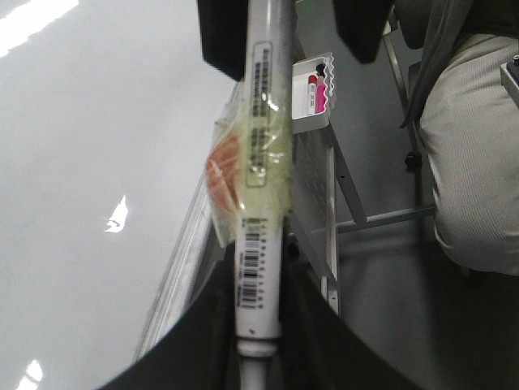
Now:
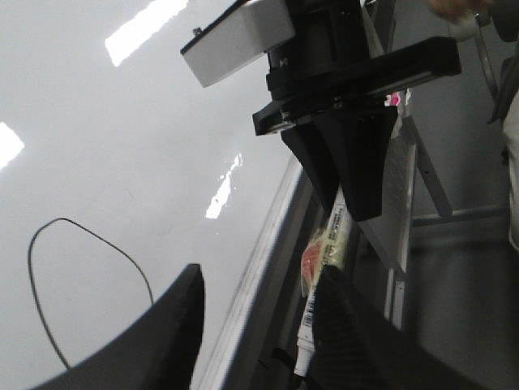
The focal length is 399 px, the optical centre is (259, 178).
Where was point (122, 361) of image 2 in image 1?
on the gripper
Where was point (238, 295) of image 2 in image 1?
[153, 319]
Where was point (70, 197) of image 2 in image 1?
out of view
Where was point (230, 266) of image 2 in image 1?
[140, 276]
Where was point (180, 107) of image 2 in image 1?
[59, 52]
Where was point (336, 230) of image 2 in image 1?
moved
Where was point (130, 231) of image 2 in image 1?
out of view
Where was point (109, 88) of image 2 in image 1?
out of view
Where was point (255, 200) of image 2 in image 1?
[174, 181]
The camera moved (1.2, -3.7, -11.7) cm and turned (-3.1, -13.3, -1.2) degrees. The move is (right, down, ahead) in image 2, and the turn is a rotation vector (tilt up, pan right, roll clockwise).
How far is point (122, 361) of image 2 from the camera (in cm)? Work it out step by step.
Same point in image 1: it moves with the camera, so can't triangulate
Depth by eye ≈ 6.7 cm
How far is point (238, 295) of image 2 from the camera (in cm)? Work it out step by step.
Same point in image 1: (153, 319)
Lens distortion: small
Corrected for the turn = (153, 319) rotated by (3.1, 13.3, 1.2) degrees = (246, 290)
Parallax in x = 246 − 238 = 8 px, too small to triangulate
Depth by eye ≈ 35.2 cm
